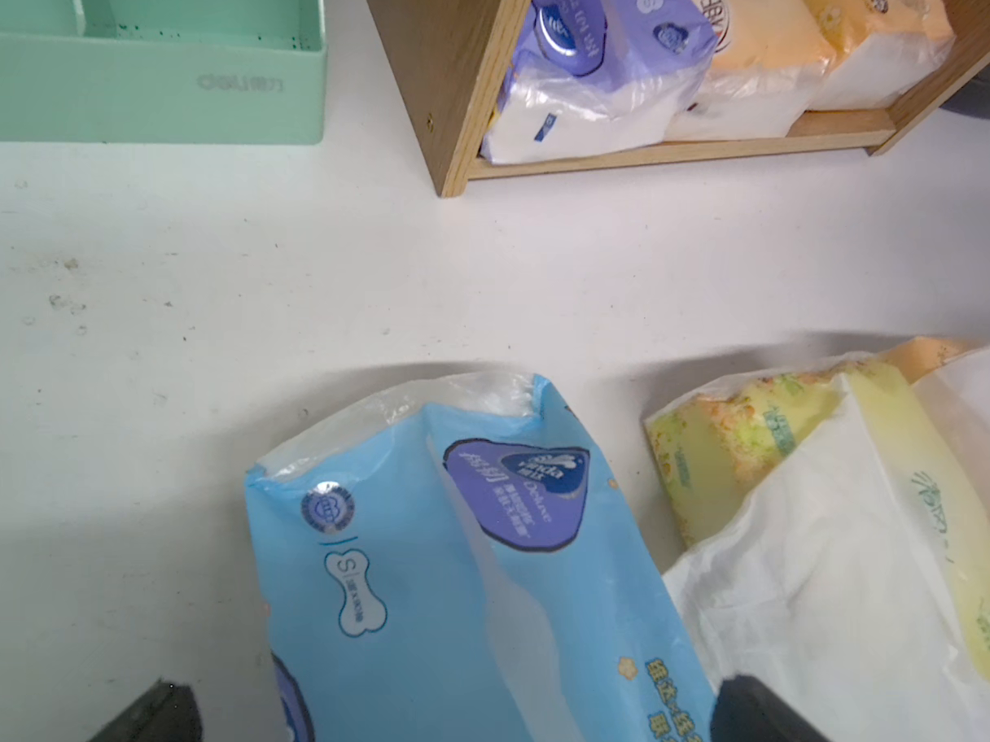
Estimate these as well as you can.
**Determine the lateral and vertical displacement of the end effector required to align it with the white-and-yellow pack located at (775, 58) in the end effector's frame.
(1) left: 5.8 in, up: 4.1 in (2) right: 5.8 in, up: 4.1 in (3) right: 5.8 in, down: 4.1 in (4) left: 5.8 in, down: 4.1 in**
2

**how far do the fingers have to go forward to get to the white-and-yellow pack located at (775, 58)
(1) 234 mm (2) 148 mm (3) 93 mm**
1

